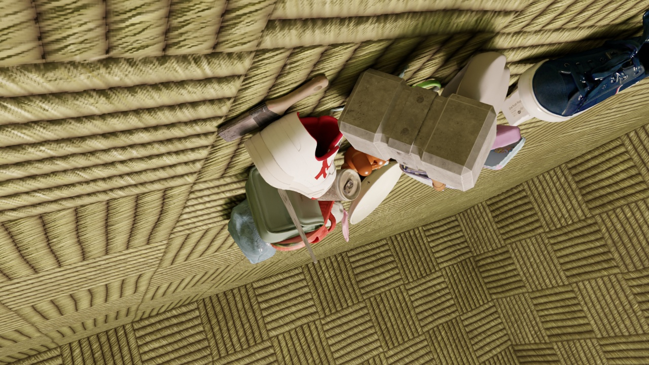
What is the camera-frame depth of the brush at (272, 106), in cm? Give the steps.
Edges: (221, 137), (327, 78)
Physical size across the view ≈ 14.2 cm
Size in the image = √((327 - 221)² + (137 - 78)²) = 121 px
Focal length ≈ 470 px
Depth = focal length × physical size / size in the image = 470 × 14.2 / 121 = 55.2 cm
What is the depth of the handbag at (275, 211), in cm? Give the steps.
Edges: (254, 167), (278, 242)
Physical size across the view ≈ 12.7 cm
Size in the image = √((278 - 254)² + (242 - 167)²) = 79 px
Depth = focal length × physical size / size in the image = 470 × 12.7 / 79 = 75.6 cm
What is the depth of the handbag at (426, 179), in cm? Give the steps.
Edges: (402, 164), (451, 188)
Physical size across the view ≈ 12.3 cm
Size in the image = √((451 - 402)² + (188 - 164)²) = 55 px
Depth = focal length × physical size / size in the image = 470 × 12.3 / 55 = 105.1 cm
